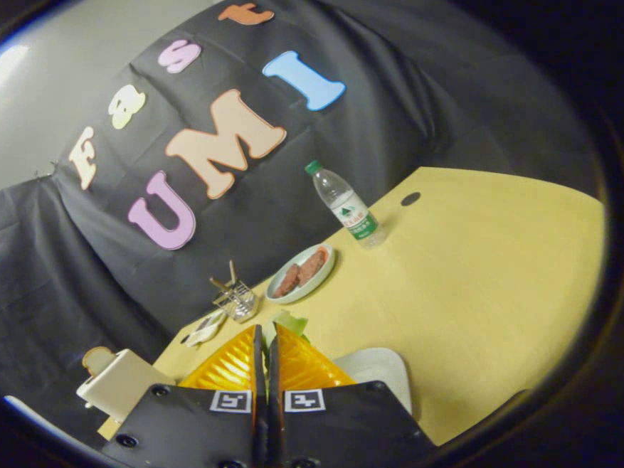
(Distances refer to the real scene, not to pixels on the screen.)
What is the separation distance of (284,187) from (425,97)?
673mm

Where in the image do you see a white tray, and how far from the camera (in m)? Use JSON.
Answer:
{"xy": [386, 373], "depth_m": 0.189}

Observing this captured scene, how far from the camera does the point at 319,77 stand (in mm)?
650

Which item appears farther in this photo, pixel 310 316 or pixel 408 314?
pixel 310 316

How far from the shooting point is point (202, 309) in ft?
3.041

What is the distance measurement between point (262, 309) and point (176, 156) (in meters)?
0.708

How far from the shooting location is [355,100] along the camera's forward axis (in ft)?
2.188

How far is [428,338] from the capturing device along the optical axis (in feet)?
0.691

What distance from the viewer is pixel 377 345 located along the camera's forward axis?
0.252m

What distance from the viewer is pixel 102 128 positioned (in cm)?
68.3

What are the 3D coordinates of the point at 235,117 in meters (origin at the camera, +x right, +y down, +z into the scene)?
(-0.250, -0.482, 0.701)

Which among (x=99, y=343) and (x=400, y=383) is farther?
(x=99, y=343)

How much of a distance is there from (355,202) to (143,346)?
44.74 inches

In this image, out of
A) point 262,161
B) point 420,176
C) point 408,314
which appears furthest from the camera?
point 262,161

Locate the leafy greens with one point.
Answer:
[289,323]

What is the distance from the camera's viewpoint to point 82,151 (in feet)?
2.333

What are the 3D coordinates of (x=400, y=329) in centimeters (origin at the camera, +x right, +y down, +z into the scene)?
(11.5, 13.3, 25.3)

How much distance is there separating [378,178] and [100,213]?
4.149ft

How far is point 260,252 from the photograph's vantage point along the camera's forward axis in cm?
85.2
